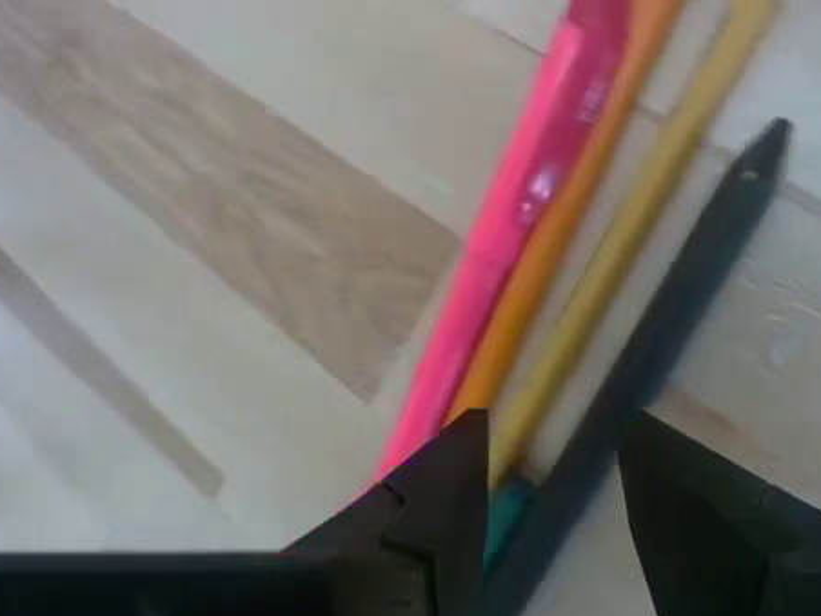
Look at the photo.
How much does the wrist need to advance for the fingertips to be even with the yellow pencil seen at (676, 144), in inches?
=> Roughly 1.0 in.
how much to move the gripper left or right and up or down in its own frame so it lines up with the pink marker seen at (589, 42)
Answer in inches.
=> Go 0.3 in right and 2.7 in up.
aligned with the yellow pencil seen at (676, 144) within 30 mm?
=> No.
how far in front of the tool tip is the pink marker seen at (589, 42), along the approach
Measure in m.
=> About 0.036 m along the axis.
